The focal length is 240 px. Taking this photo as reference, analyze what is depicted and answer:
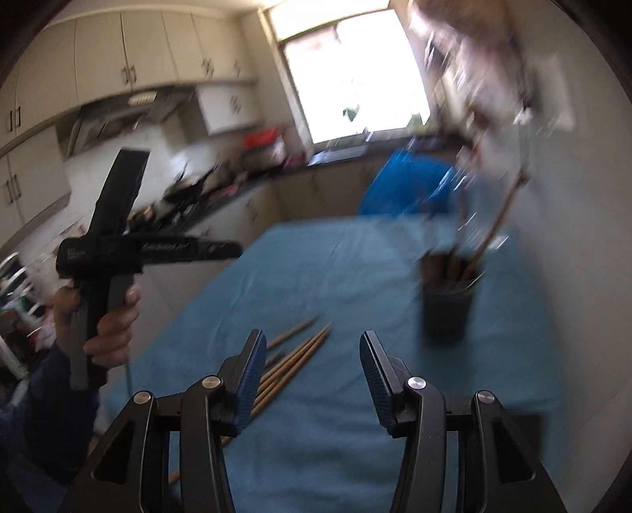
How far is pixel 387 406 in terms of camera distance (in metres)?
0.074

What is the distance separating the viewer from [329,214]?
1.720 meters

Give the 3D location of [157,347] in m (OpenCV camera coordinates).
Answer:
(-0.317, 0.151, 0.408)

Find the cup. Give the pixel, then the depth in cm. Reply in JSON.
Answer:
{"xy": [448, 312], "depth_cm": 22.9}

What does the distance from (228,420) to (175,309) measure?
1.216 m

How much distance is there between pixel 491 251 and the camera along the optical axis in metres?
0.376

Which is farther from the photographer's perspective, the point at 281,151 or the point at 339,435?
the point at 281,151

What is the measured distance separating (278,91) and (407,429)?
94.50 inches

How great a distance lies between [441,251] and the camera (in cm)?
26.6

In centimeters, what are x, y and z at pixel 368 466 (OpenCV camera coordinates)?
(5.4, 18.4, 17.3)

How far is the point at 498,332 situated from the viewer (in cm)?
24.2

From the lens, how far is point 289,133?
1957 millimetres

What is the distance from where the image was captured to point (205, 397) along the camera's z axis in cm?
6.9

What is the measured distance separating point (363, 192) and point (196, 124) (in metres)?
1.355

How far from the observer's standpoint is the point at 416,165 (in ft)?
2.374

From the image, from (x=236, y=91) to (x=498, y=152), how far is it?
1.991 m

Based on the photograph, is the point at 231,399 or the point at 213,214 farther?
the point at 213,214

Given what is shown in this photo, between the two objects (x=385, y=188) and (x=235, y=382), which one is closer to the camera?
(x=235, y=382)
